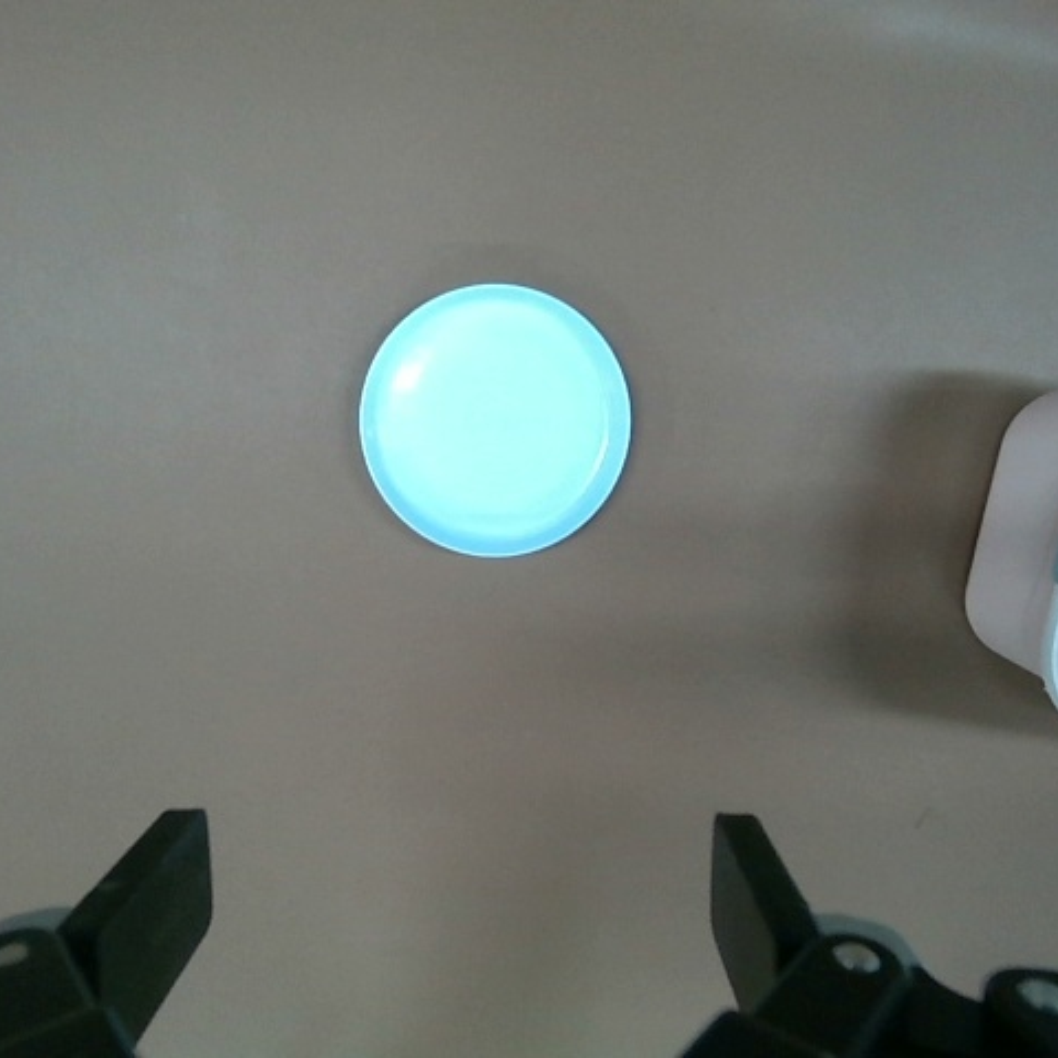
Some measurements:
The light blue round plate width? My estimate is 0.186 m.
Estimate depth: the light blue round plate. Its depth is about 0.599 m.
